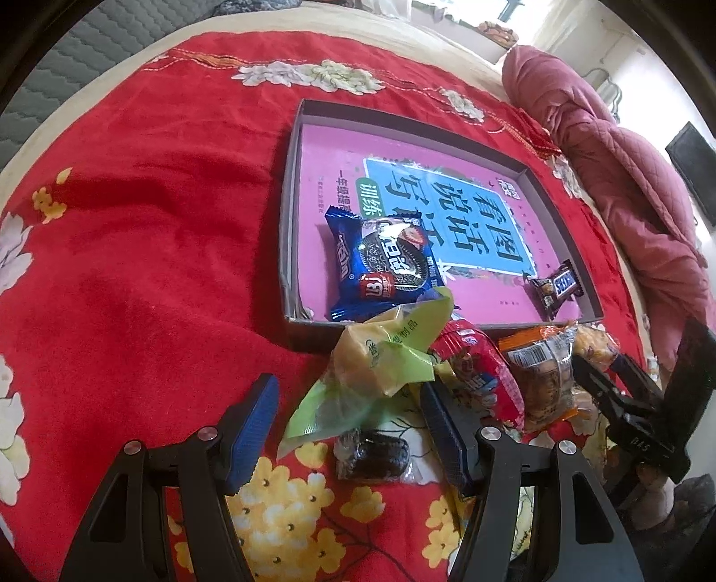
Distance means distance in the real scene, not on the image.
[request] Work out how far pixel (x=570, y=253) is from pixel (x=406, y=293). Tell me briefly.
[reply] The straight-line distance between pixel (x=570, y=253) and pixel (x=406, y=293) is 24.6 centimetres.
[request] need distance pixel (x=403, y=531) to pixel (x=299, y=271)
Tell me briefly.
[reply] Going straight from pixel (x=403, y=531) to pixel (x=299, y=271) covers 15.9 centimetres.
[request] Camera-to-pixel (x=381, y=511) range? Tell me briefly.
[reply] The z-distance from the camera to pixel (x=381, y=511) is 11.3 centimetres.
[request] What is the depth value of pixel (x=444, y=154)? Use a full sentence.
[reply] The distance between the camera and pixel (x=444, y=154) comes out to 27.1 centimetres.
